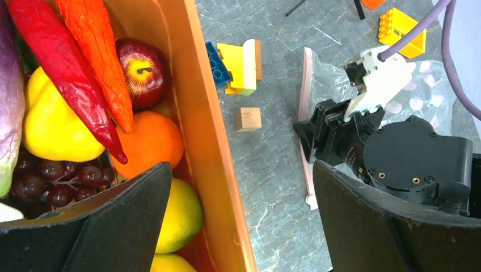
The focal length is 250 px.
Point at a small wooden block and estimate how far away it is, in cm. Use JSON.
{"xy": [248, 114], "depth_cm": 34.6}
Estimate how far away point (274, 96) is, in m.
0.40
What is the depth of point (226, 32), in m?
0.39
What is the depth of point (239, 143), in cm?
36.6
